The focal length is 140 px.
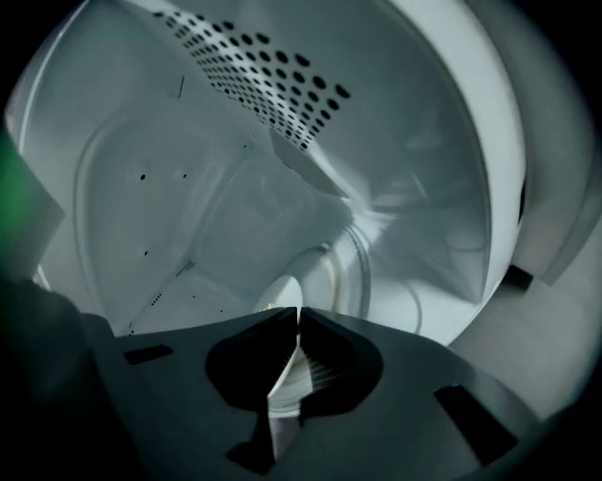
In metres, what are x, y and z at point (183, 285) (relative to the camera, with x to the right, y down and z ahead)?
(-0.231, 0.093, 0.232)

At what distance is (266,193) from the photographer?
0.773ft

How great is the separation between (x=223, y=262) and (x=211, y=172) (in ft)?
0.609

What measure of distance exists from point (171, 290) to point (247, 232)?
0.184m

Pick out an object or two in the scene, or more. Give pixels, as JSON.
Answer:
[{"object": "plate", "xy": [279, 293]}]

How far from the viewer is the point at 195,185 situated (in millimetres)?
163

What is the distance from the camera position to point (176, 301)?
7.86 inches

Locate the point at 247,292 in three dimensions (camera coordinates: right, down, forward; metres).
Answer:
(-0.122, 0.129, 0.317)

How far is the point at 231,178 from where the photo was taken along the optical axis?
211mm

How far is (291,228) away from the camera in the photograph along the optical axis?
0.253m

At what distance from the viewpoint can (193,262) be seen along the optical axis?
271 mm

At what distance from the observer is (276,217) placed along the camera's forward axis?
0.253 meters

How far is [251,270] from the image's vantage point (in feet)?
0.961
